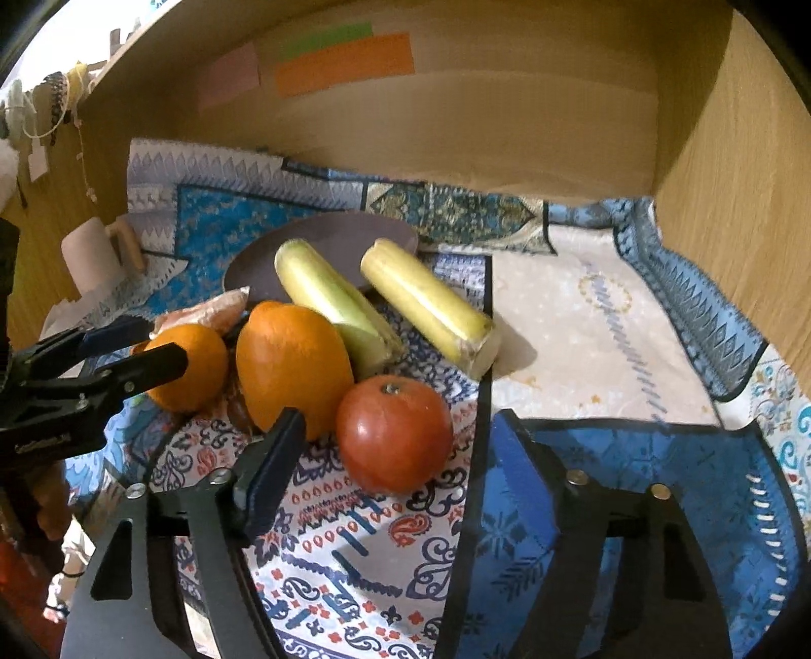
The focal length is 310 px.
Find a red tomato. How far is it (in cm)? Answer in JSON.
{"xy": [395, 426], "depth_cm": 10.6}
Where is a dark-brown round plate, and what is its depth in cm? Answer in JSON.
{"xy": [342, 239], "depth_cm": 33.5}
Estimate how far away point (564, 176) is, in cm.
31.5
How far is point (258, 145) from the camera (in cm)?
39.9
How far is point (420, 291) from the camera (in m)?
0.18
